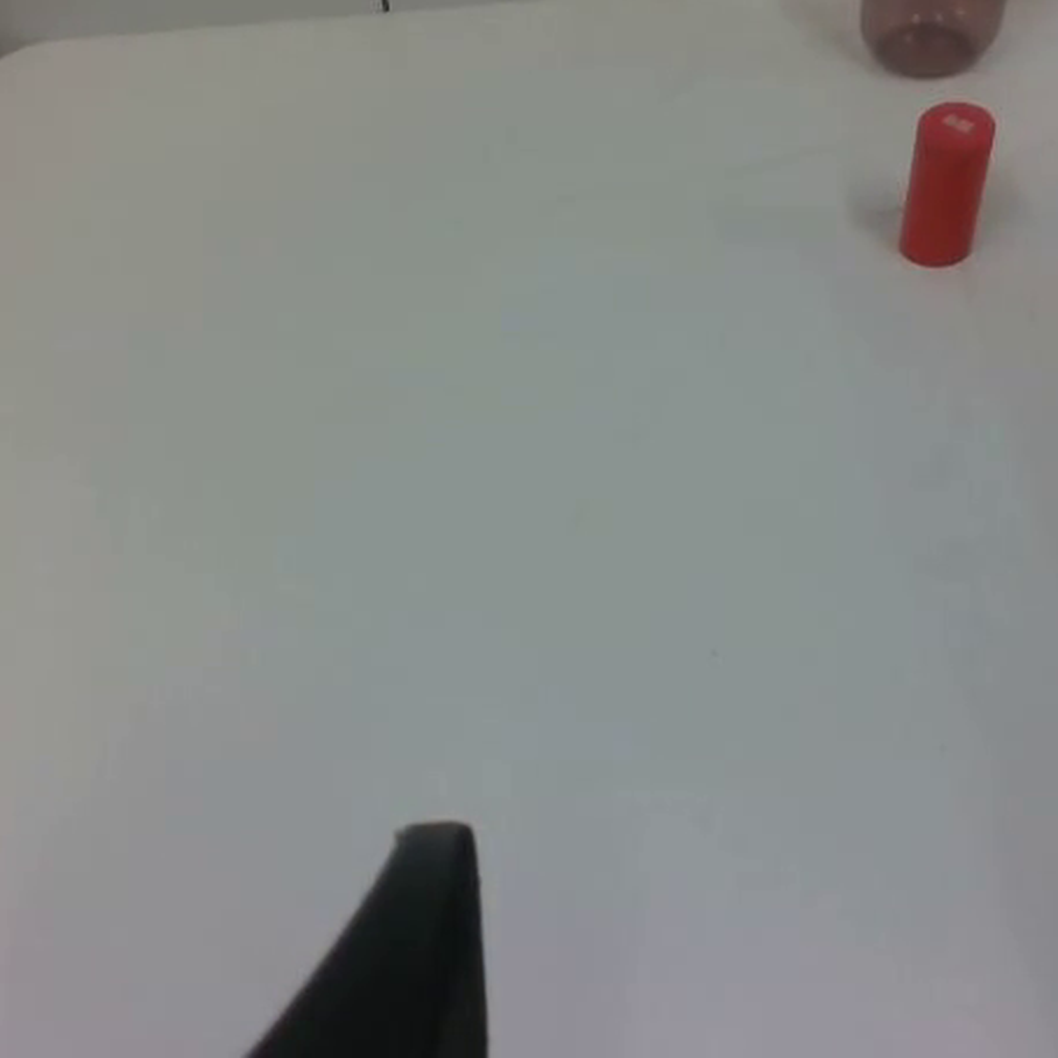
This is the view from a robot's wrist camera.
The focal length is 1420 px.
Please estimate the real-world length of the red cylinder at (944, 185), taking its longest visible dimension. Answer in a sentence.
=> It measures roughly 6.7 centimeters.
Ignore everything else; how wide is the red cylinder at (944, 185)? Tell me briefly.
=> Just about 2.9 centimeters.
